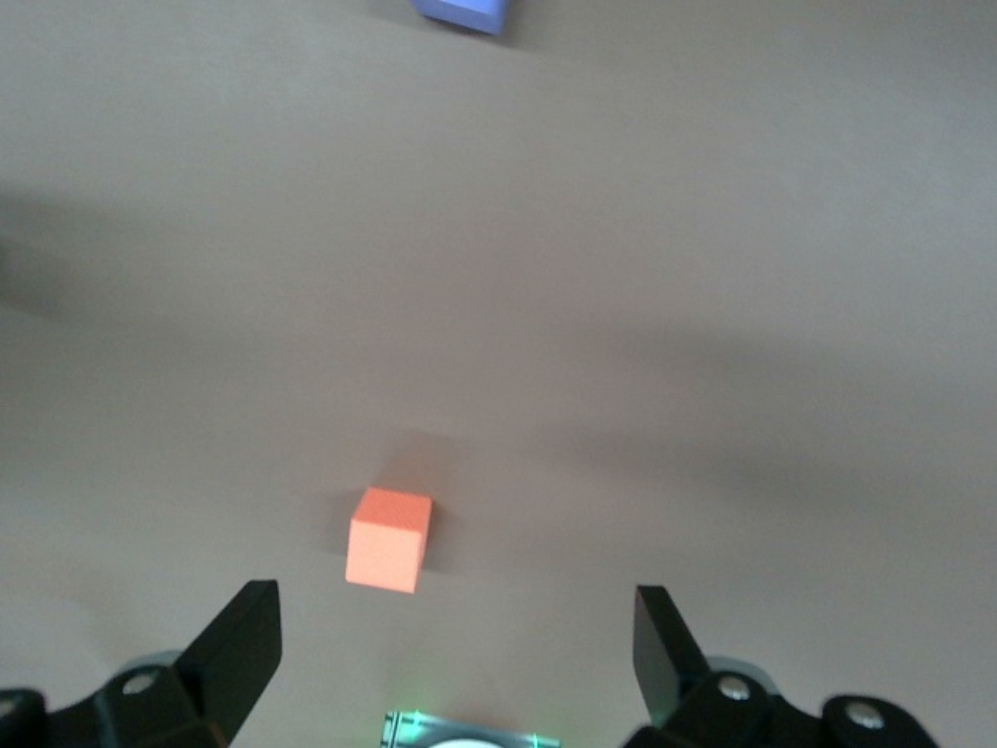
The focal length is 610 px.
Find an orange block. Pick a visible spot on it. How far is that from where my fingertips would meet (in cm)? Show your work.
Where the fingertips would meet: at (462, 595), depth ≈ 16.4 cm
Orange block: at (388, 538), depth ≈ 51.2 cm
Forward = object depth - fingertip depth = 51.2 - 16.4 = 34.8 cm
Right of the fingertips ≈ -8.6 cm
Down from the fingertips ≈ 7.8 cm
Distance = √(forward² + right² + down²) = √(34.8² + (-8.6)² + 7.8²) = 36.7 cm
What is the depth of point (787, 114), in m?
0.447
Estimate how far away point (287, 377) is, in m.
0.530
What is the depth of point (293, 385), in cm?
53.3
